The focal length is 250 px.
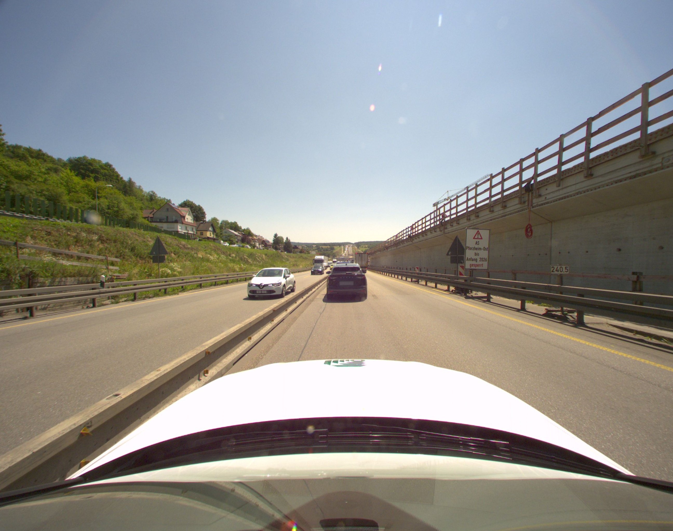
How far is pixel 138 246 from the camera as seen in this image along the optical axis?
22027mm

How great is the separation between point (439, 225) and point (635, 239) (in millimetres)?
14603

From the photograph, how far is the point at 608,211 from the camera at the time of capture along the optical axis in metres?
8.97

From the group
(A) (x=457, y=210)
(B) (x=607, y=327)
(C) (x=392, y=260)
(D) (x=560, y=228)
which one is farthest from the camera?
(C) (x=392, y=260)

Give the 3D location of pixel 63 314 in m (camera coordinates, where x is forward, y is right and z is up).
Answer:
(8.59, -9.46, -1.69)

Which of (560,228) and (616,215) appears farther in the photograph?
(560,228)

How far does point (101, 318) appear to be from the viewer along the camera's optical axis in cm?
768

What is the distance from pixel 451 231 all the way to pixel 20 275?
23166 millimetres

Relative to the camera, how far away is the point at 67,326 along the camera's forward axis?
6.69 m

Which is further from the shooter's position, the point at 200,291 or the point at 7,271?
the point at 200,291

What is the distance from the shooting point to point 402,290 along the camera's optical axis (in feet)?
46.8

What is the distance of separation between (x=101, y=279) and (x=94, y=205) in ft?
135

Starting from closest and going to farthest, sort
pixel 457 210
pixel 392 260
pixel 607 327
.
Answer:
pixel 607 327 < pixel 457 210 < pixel 392 260

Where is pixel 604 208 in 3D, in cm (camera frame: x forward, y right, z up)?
(899, 940, 196)

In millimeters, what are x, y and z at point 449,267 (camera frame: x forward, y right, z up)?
(18993, 8166, -258)

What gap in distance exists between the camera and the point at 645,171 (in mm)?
7055

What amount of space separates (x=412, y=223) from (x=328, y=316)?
25675 millimetres

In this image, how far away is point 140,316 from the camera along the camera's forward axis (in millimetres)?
7785

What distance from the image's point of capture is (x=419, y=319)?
705 cm

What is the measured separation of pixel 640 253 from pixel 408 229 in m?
25.4

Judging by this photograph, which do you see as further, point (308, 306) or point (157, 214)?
point (157, 214)

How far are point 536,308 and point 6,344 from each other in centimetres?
1357

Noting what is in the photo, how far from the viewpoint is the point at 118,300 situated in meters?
11.2
